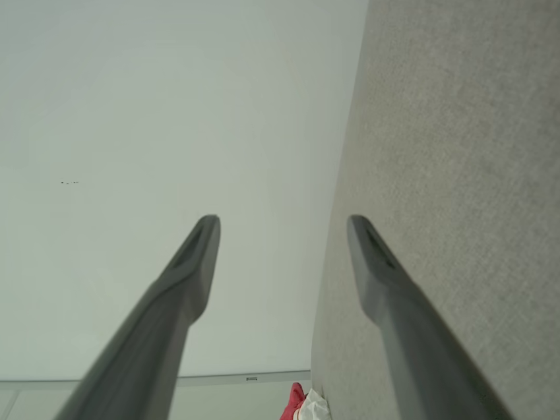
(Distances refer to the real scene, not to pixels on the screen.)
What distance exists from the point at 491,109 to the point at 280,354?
1010 millimetres

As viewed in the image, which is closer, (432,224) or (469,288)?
(469,288)

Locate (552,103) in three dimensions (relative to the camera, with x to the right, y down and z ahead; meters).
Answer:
(0.099, -0.039, 0.113)

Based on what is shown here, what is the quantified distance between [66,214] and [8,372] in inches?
26.91

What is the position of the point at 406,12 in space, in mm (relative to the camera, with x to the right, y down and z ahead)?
(84, -131, 209)

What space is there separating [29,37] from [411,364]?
677 millimetres

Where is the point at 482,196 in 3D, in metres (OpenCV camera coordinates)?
(0.094, -0.007, 0.148)

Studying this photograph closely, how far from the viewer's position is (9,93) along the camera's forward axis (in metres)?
0.539

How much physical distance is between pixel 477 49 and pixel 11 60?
0.668 metres

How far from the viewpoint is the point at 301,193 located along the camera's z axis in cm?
68.4

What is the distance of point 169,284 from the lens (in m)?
0.081

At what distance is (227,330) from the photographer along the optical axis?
931 mm

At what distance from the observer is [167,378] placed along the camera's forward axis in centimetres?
6.9

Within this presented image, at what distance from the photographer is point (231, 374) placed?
3.429 ft

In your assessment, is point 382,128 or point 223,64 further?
point 223,64

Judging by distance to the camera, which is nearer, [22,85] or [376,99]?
[376,99]

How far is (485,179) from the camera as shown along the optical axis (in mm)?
147

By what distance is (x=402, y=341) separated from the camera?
69 millimetres

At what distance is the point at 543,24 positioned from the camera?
0.114 m

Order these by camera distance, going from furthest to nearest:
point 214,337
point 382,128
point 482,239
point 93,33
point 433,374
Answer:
1. point 214,337
2. point 93,33
3. point 382,128
4. point 482,239
5. point 433,374

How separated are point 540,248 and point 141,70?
0.584 m

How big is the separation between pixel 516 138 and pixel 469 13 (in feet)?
0.228

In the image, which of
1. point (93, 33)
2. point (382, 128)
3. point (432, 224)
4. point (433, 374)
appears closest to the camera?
point (433, 374)
